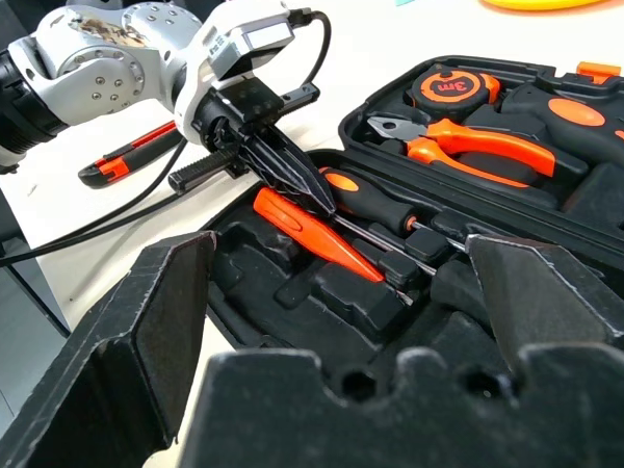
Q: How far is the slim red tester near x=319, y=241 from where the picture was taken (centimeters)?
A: 24.2 cm
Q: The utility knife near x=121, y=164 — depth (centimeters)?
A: 40.0 cm
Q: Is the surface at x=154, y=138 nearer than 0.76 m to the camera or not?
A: Yes
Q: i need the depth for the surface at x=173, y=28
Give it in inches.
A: 10.8 in
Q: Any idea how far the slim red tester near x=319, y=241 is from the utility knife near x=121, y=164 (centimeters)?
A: 25.7 cm
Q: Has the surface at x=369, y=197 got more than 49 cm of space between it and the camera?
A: No
